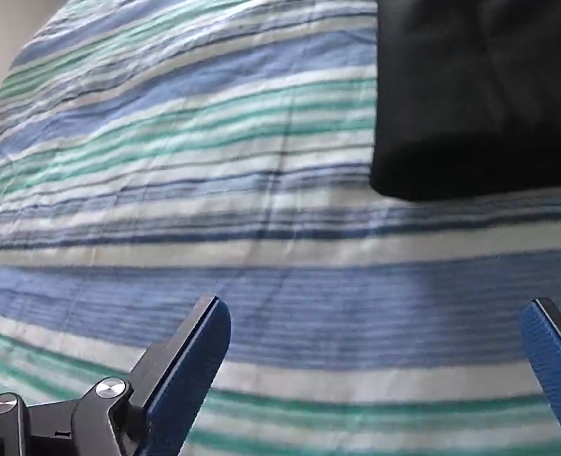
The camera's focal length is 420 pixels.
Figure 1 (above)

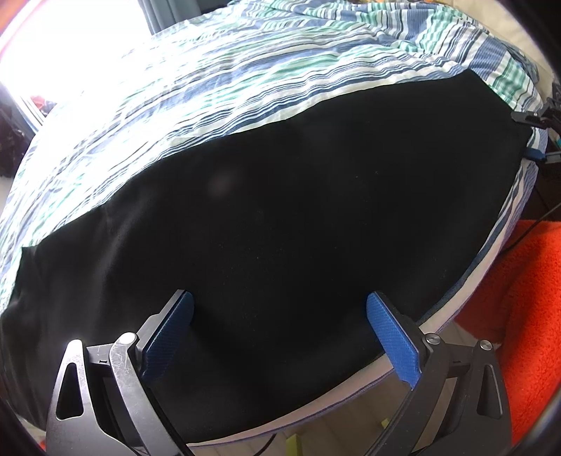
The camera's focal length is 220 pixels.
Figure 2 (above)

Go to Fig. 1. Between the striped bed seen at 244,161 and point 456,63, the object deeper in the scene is the striped bed seen at 244,161.
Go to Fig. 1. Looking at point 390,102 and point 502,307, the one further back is point 390,102.
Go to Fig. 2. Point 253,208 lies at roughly 13.6cm from the camera.
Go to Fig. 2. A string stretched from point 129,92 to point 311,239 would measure 50.1cm.
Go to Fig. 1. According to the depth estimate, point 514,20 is 19.5cm from the camera.
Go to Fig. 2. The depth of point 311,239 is 12.4cm.
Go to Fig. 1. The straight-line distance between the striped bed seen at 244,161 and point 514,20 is 19.0cm.
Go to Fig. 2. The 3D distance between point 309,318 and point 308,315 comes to 0.2cm.
